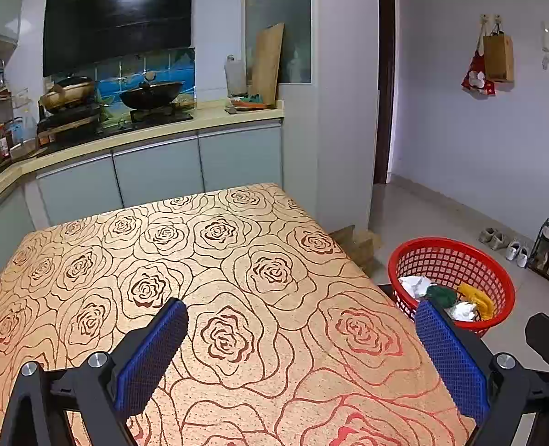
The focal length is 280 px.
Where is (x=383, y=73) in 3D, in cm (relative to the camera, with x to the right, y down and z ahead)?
(87.5, -124.7, 198.4)

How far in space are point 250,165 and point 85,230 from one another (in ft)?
2.75

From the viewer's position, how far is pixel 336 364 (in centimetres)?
24.1

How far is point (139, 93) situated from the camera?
40.02 inches

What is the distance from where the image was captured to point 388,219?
1.86 m

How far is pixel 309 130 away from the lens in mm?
1043

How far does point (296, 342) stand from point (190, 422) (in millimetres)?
133

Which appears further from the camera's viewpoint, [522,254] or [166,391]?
[522,254]

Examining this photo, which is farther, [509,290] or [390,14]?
[390,14]

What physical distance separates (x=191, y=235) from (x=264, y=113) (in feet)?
2.80

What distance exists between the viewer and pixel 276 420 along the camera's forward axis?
194 millimetres

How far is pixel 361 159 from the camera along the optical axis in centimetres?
114.1

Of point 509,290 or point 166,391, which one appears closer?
point 166,391

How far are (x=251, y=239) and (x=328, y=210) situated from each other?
2.599 ft

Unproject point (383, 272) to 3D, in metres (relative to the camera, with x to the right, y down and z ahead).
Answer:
(0.554, 0.255, 1.354)

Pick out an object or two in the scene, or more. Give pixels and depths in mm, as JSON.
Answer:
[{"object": "kitchen counter", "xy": [153, 134], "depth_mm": 1001}, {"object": "rose-patterned tablecloth", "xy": [226, 267], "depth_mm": 388}]

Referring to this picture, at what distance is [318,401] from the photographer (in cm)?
20.8

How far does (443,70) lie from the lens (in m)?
1.63
